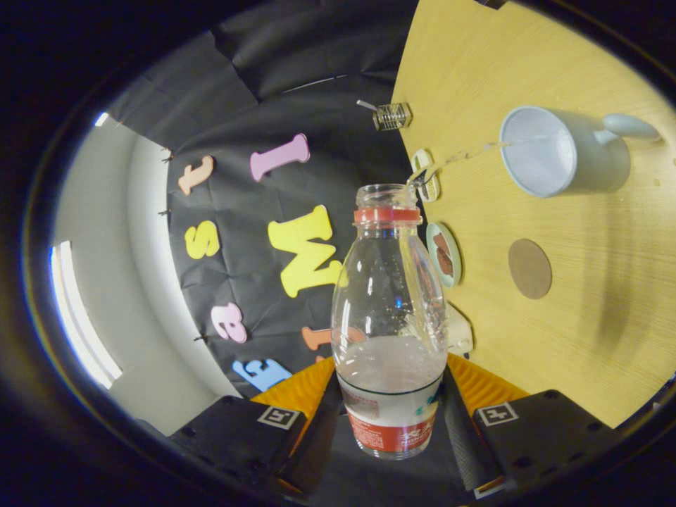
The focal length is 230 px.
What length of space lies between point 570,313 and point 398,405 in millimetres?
246

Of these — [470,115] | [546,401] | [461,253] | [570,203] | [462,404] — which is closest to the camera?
[546,401]

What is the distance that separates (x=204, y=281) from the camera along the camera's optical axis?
1103mm

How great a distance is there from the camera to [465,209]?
401 mm

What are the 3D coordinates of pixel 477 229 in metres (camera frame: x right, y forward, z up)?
(0.257, 0.375, 0.054)

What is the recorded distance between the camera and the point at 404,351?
9.1 centimetres

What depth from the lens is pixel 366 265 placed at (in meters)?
0.10

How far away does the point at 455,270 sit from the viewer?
471 mm

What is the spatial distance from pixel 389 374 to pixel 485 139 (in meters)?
0.37

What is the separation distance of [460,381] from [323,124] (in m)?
1.05

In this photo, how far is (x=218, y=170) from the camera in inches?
39.70

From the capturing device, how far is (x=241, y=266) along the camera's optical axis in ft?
3.34

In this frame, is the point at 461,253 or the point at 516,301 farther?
the point at 461,253

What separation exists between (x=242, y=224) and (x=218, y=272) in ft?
1.03

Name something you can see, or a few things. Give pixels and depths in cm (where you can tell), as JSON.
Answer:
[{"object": "clear plastic bottle", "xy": [389, 310]}, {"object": "pale blue mug", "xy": [565, 151]}, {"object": "green-rimmed dish", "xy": [444, 255], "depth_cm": 51.8}, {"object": "white block", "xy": [458, 331], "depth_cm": 49.6}, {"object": "small wire holder", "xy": [391, 116]}, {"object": "round brown coaster", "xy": [529, 268], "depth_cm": 23.5}]

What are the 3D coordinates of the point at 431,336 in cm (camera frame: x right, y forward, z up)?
(4.1, 9.1, -4.3)

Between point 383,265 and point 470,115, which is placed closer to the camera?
point 383,265

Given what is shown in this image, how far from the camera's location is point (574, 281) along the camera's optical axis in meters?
0.15
